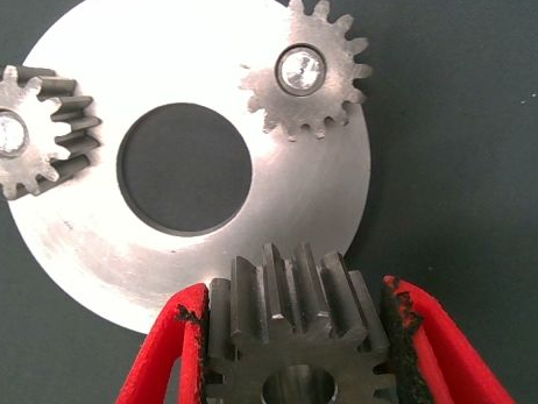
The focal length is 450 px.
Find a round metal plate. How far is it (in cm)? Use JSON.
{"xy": [155, 41], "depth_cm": 15.6}
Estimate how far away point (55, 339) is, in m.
0.185
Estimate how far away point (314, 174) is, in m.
0.166
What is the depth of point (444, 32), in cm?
16.1
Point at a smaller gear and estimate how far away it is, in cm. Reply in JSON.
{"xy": [19, 127], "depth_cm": 13.8}
